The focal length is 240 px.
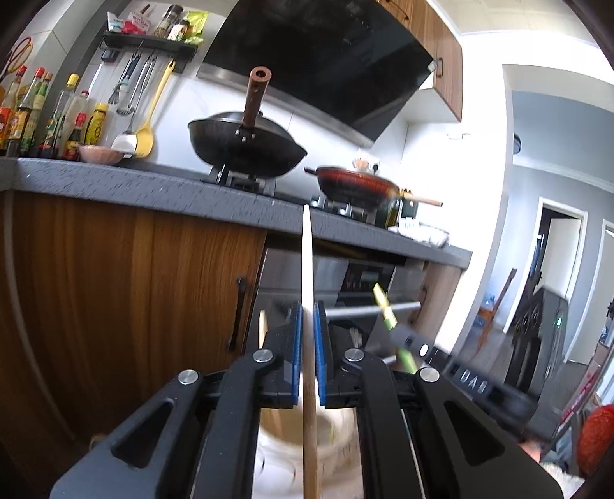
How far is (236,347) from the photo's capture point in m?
0.421

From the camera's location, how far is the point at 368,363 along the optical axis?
0.246ft

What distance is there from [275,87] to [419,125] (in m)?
0.973

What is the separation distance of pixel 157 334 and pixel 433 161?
4.755ft

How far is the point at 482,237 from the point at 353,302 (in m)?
0.831

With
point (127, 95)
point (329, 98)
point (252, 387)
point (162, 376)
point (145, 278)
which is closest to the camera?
point (252, 387)

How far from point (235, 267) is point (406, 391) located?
0.353 meters

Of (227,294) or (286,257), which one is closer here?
(227,294)

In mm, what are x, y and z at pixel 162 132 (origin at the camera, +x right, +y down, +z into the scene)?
(-520, -423, 671)

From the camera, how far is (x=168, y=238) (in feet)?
1.016

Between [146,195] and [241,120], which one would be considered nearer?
[146,195]

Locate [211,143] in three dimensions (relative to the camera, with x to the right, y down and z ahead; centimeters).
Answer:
(-23.2, -26.0, 51.1)

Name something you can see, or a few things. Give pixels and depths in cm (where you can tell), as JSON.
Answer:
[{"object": "wooden chopstick", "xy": [307, 261], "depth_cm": 15.0}, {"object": "red pan", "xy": [356, 187], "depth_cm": 76.7}, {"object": "white ceramic utensil holder", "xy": [282, 436]}, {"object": "grey stone counter", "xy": [153, 187], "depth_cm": 25.7}, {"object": "black wok", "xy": [247, 148], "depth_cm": 51.6}]

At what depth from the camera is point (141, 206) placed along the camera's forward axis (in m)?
0.256

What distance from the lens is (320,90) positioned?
2.761 ft

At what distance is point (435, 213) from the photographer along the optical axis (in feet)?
3.796

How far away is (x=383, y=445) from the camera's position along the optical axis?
0.041m

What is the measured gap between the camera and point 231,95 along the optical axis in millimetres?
764
